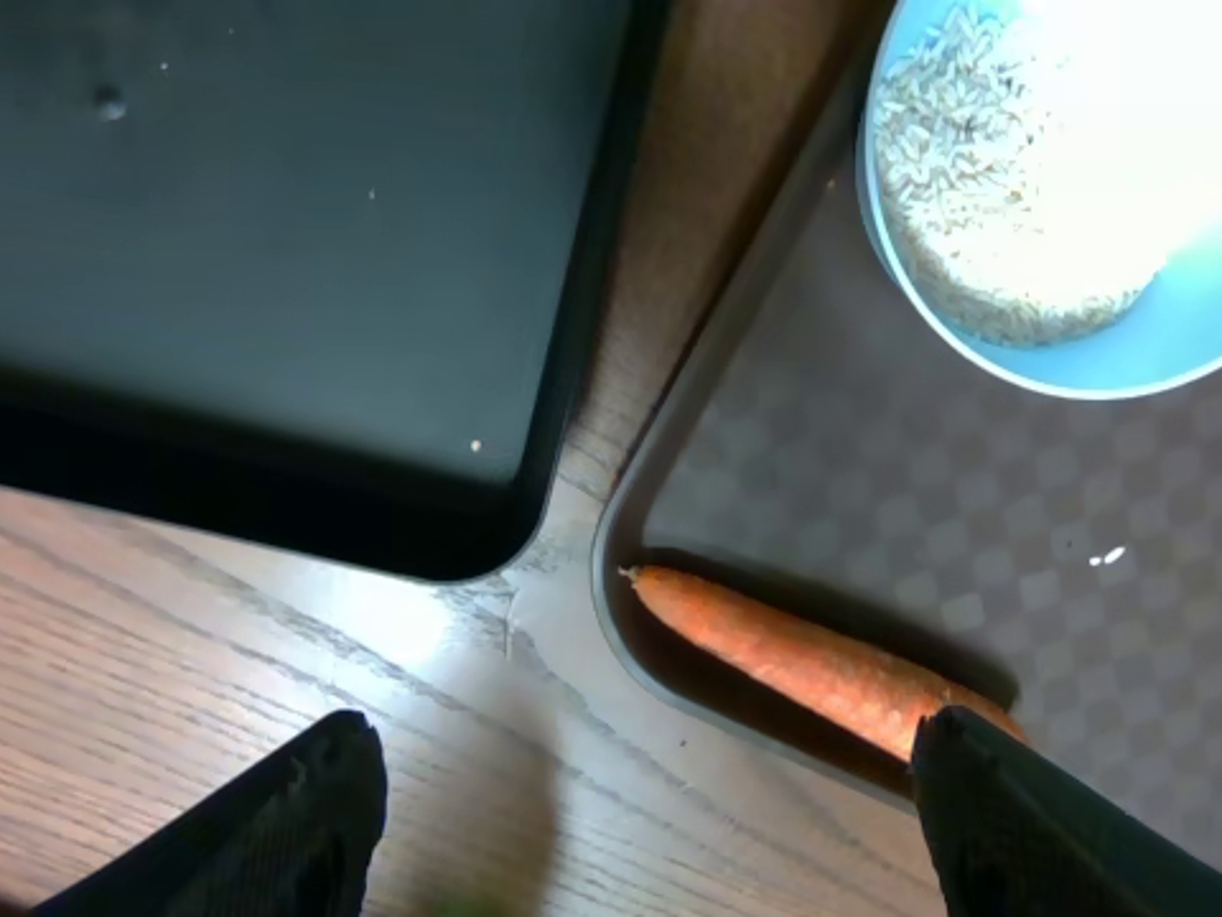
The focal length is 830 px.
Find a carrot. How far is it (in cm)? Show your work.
Location: (826, 671)
Endpoints: (802, 703), (834, 636)
Apparent size = sqrt((834 - 802)**2 + (703 - 636)**2) = 74 px
True size ~ 2.1 cm
Depth = focal length * true size / apparent size = 830 * 2.1 / 74 = 23.6 cm
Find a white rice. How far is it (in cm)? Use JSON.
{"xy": [1029, 253], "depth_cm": 21.4}
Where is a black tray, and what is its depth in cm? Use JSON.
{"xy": [215, 309], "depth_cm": 22.3}
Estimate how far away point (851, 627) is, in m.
0.254
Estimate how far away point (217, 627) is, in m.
0.246
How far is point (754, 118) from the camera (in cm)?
22.2
